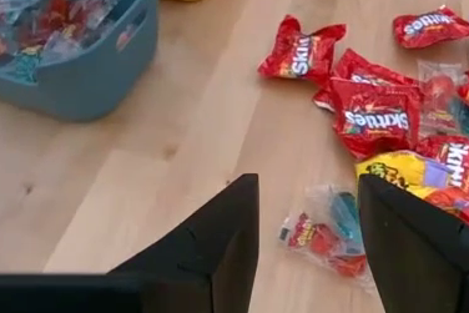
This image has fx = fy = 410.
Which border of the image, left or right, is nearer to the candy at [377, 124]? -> Right
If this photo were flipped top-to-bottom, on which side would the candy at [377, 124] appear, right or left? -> Right
